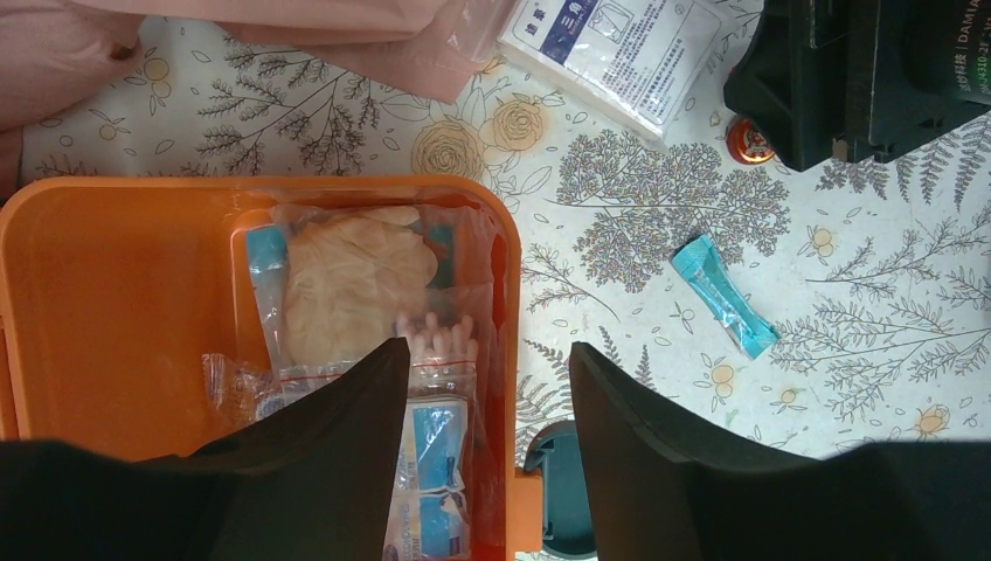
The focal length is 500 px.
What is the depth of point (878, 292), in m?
0.285
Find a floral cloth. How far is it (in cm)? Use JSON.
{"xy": [851, 242], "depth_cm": 28.1}
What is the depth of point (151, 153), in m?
0.264
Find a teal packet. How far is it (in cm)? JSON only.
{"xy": [697, 262], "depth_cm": 27.6}
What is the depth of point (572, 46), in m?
0.238
